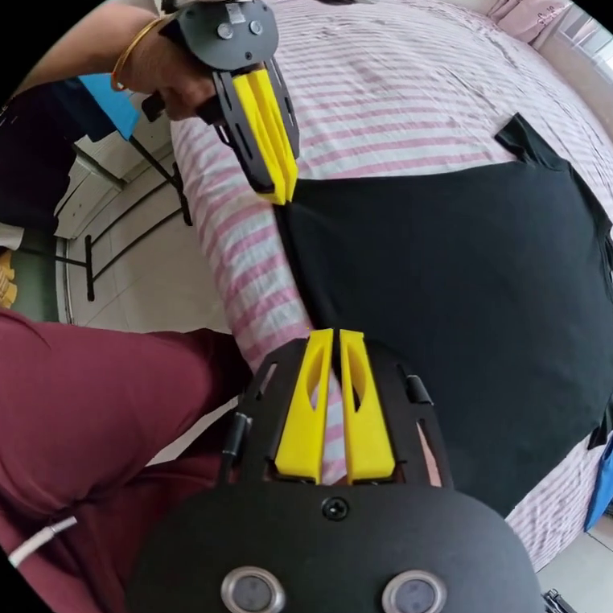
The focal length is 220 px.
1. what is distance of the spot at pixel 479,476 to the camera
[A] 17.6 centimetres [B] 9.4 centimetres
[A] 17.6 centimetres
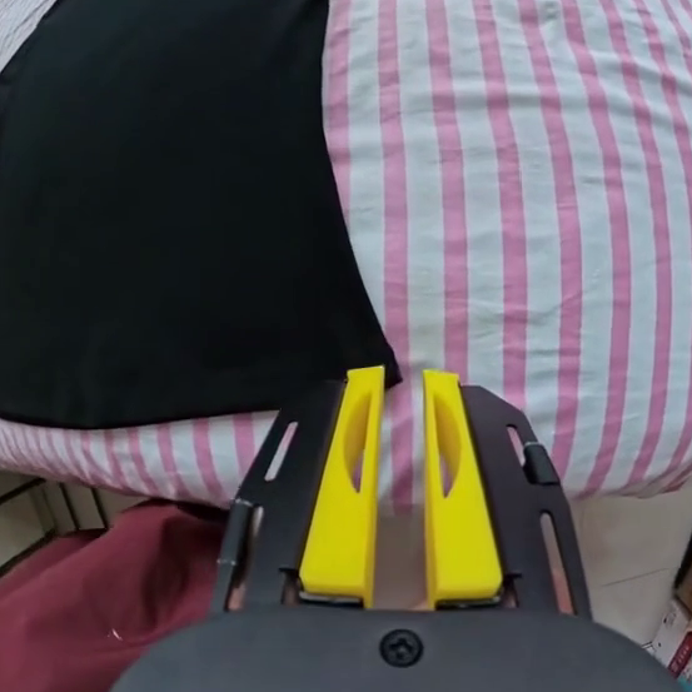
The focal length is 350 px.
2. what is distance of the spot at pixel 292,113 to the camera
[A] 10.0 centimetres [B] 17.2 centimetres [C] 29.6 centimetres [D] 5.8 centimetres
[C] 29.6 centimetres
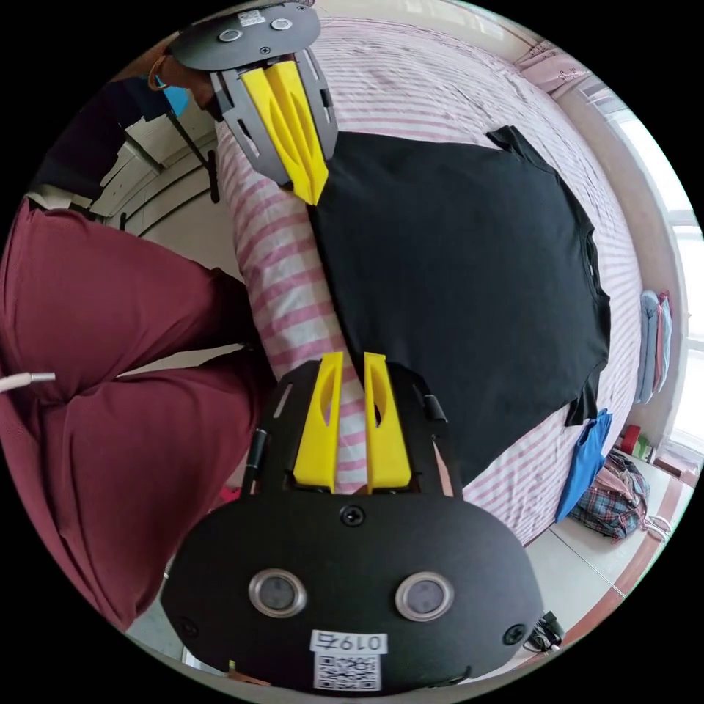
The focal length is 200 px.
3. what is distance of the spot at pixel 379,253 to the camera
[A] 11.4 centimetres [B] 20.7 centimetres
[B] 20.7 centimetres
